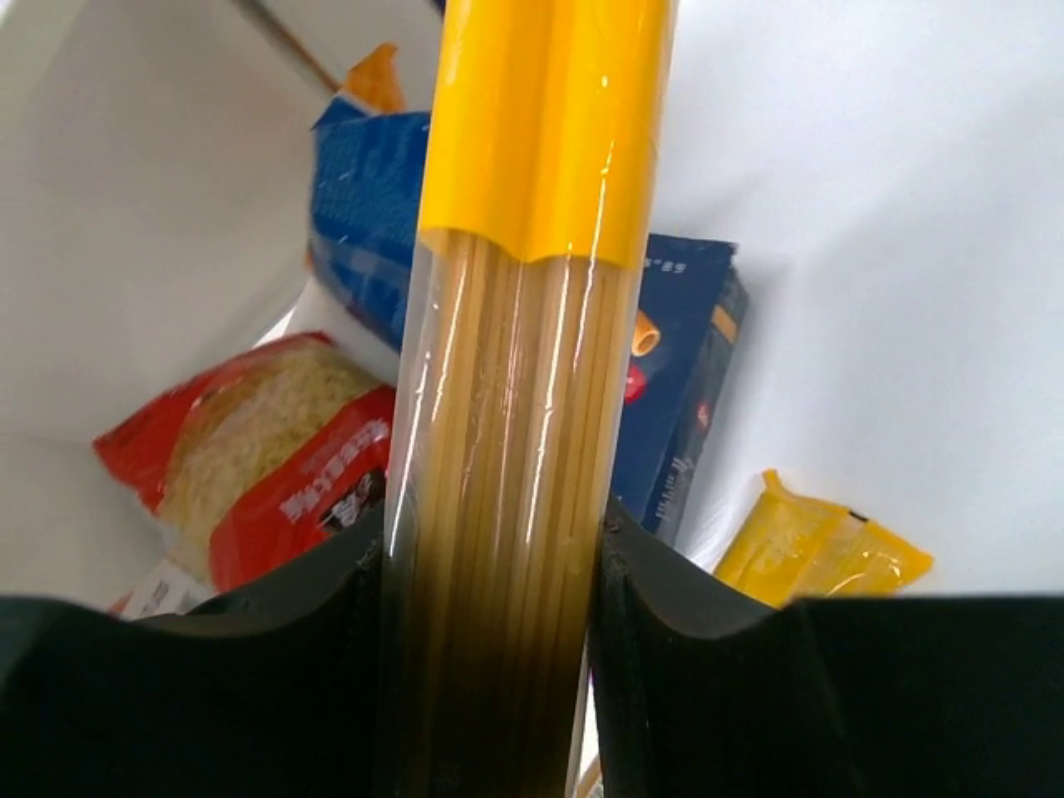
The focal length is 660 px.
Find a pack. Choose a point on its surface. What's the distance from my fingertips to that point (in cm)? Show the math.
Where the fingertips would meet: at (505, 478), depth ≈ 14.9 cm
Pack: at (522, 300), depth ≈ 10.3 cm
Forward = object depth - fingertip depth = 10.3 - 14.9 = -4.6 cm
Right of the fingertips ≈ 0.5 cm
Down from the fingertips ≈ -3.3 cm
Total distance = √(forward² + right² + down²) = √((-4.6)² + 0.5² + (-3.3)²) = 5.7 cm
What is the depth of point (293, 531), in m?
0.34
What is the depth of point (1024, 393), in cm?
34.6
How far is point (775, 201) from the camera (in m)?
0.45
